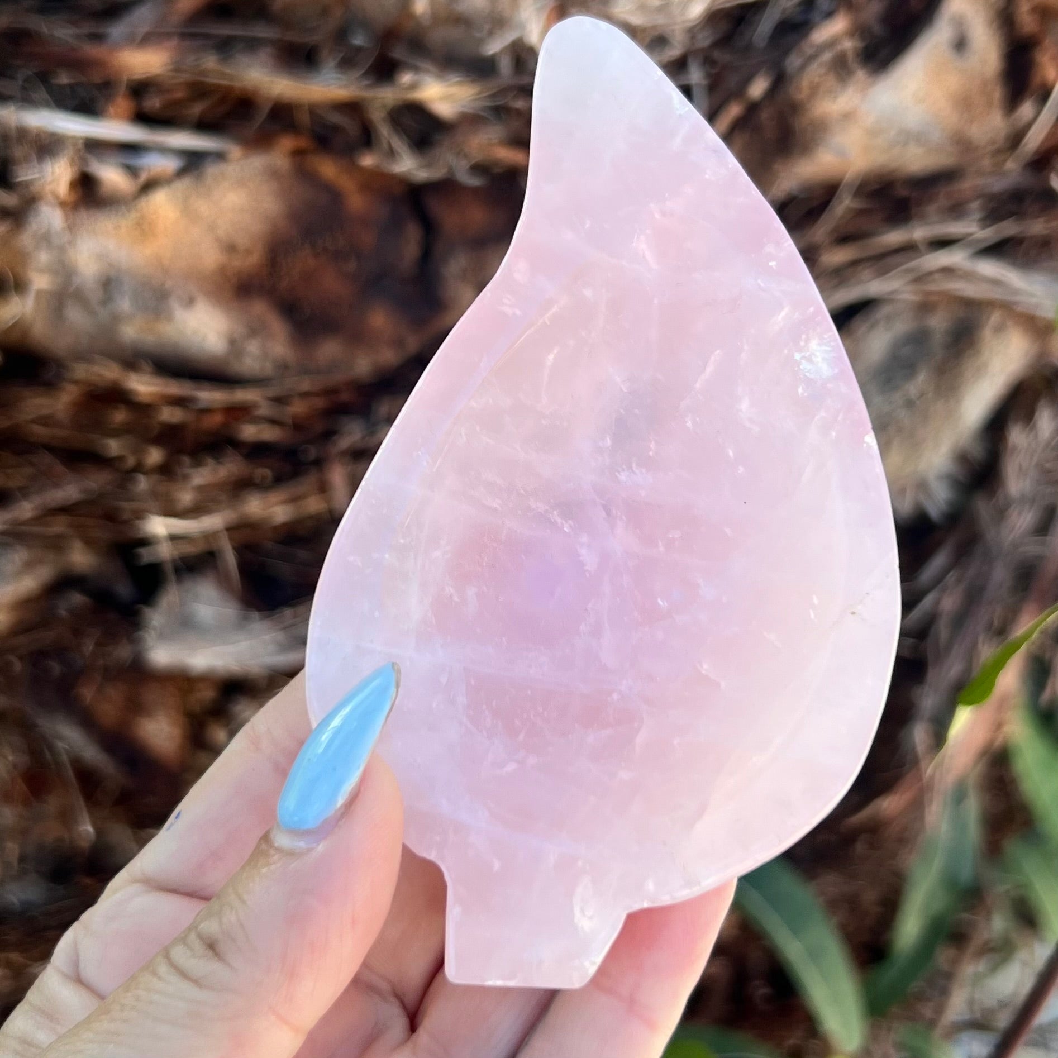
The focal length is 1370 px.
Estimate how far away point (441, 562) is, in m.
0.214
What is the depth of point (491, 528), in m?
0.214
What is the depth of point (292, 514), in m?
0.277
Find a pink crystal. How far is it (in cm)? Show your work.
Location: (619, 544)
Endpoints: (575, 981), (663, 77)
Apparent span = √((663 − 575)² + (981 − 77)²) = 908 px
Real span ≈ 14.1 cm
Distance from the camera = focal length × real span / apparent span = 1370 × 14.1 / 908 = 21.3 cm
